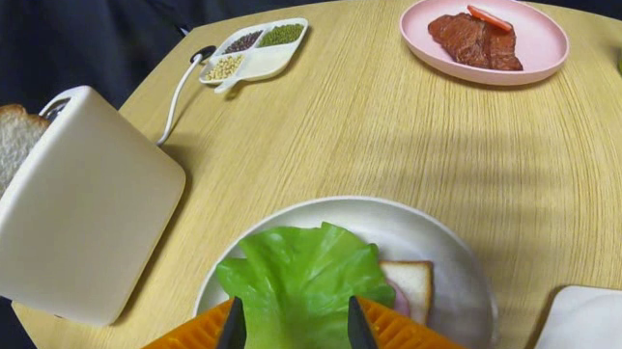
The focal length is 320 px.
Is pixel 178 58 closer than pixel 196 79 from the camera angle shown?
No

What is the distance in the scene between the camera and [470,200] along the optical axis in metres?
0.215

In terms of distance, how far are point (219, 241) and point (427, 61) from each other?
0.286 m

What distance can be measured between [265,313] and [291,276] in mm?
31

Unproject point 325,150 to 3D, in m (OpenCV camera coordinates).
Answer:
(0.014, -0.025, 0.293)

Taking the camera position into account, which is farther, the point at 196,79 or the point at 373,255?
the point at 196,79

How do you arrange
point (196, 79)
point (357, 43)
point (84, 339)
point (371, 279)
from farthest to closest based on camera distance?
1. point (196, 79)
2. point (357, 43)
3. point (84, 339)
4. point (371, 279)

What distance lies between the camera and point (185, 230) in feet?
0.966

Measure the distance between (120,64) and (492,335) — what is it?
1.116 metres

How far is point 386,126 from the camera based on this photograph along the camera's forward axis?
0.930 ft

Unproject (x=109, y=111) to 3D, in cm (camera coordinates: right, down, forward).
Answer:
(-17.3, -6.3, 22.9)

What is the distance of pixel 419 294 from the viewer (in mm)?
168

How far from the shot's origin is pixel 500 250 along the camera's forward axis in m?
0.185

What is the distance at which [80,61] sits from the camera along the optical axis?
729 mm

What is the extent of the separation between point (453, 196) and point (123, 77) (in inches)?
40.32

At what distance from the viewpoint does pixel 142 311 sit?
251 millimetres

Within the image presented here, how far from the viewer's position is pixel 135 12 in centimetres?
75.7

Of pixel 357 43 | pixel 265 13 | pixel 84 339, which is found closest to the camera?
pixel 84 339

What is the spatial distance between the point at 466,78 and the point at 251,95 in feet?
0.850

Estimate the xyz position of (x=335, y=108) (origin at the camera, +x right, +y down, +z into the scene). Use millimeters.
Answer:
(26, -79, 322)

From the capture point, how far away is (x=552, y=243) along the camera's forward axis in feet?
0.557

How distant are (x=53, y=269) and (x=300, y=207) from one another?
0.218 meters

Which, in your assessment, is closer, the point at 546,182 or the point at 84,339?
the point at 546,182
